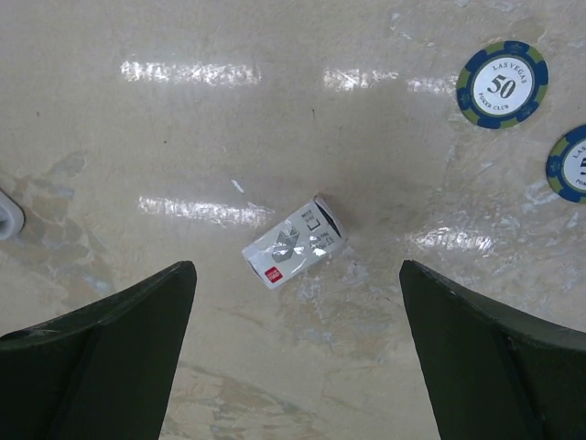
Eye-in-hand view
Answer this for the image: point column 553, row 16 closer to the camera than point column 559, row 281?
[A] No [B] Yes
B

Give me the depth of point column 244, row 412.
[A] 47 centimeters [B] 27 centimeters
B

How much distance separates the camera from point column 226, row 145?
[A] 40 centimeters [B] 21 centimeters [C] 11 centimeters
B

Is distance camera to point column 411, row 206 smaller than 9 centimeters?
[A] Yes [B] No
B

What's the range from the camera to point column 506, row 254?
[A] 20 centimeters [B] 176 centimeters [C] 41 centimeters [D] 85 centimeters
A

